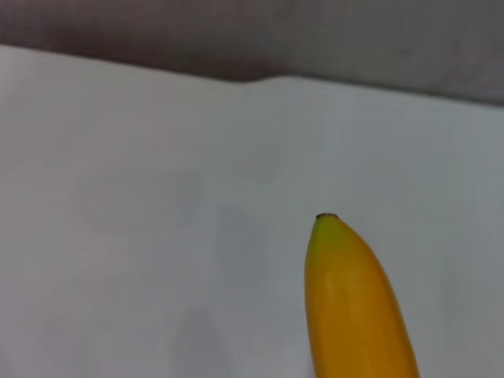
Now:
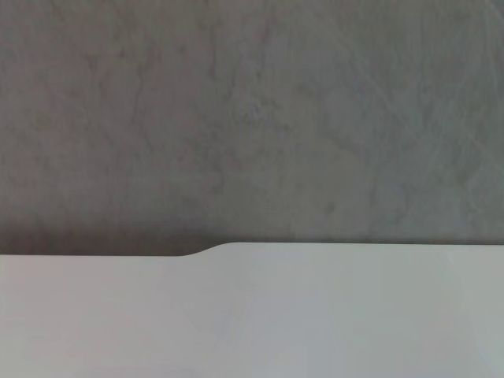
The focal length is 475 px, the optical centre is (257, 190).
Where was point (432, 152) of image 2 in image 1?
out of view
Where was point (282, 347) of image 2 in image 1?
[329, 198]
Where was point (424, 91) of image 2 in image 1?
out of view
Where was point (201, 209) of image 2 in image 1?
[269, 51]
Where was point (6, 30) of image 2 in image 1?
out of view
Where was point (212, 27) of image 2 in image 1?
out of view
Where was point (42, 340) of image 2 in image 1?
[108, 156]
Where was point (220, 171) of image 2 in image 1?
[296, 12]
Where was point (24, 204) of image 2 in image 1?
[89, 17]
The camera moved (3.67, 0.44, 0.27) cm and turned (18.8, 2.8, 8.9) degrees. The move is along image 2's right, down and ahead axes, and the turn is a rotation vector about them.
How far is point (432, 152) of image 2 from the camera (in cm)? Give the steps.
Same point in image 1: out of view, so can't triangulate
Depth ~ 44.2 cm
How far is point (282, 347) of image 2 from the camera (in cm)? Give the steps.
Same point in image 1: (329, 198)
Lens distortion: small
Corrected for the turn = (329, 198) rotated by (-18.8, -2.8, -8.9) degrees = (322, 349)
Parallax in x = 322 - 282 = 40 px
Pixels from centre = 322 - 257 = 65 px
Depth = (focal length * move right - pixels from centre * move ahead) / parallax = (475 * 3.67 - 65 * 0.27) / 40 = (1743.25 - 17.55) / 40 = 1725.7 / 40 = 43.1 cm
